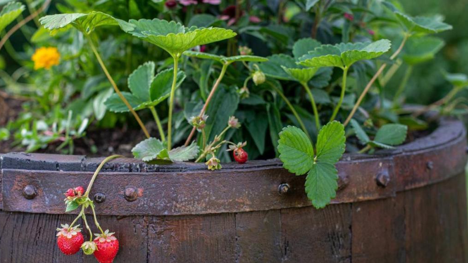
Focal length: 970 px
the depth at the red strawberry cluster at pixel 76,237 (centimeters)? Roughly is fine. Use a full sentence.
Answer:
The camera is separated from the red strawberry cluster at pixel 76,237 by 79 centimeters.
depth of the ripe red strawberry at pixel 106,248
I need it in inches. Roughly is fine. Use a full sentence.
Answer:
From the lens, the ripe red strawberry at pixel 106,248 is about 31 inches away.
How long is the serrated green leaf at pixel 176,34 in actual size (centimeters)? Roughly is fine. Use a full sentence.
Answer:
Measured along its longest side, the serrated green leaf at pixel 176,34 is about 9 centimeters.
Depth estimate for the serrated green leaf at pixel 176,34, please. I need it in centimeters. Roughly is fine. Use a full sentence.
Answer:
From the viewpoint of this photo, the serrated green leaf at pixel 176,34 is 78 centimeters away.
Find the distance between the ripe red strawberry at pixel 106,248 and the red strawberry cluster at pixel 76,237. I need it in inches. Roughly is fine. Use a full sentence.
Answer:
A string stretched from the ripe red strawberry at pixel 106,248 to the red strawberry cluster at pixel 76,237 would measure 1 inch.
